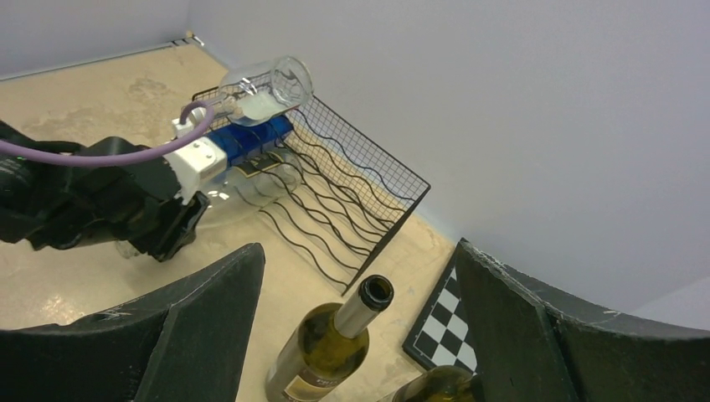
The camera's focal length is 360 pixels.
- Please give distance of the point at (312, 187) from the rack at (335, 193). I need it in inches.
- 1.9 inches.
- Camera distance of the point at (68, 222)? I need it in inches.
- 12.6 inches.
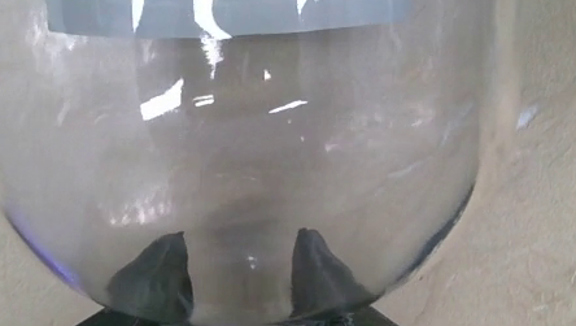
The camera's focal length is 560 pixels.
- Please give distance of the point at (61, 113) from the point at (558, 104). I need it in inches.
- 5.7 inches.
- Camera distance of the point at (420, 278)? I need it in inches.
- 7.0 inches.
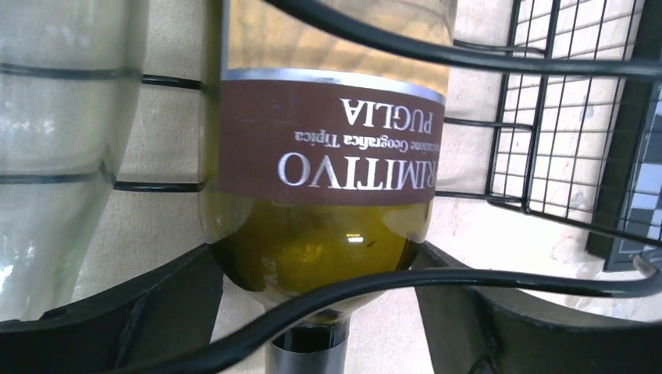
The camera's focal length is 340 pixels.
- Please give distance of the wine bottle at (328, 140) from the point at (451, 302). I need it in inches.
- 2.4 inches.
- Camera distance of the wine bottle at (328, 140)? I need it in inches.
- 3.2 inches.
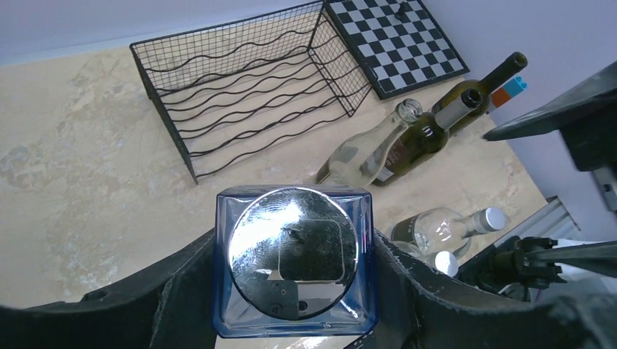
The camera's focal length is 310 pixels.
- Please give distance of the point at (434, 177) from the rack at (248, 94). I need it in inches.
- 18.1 inches.
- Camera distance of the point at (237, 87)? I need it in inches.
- 26.0 inches.
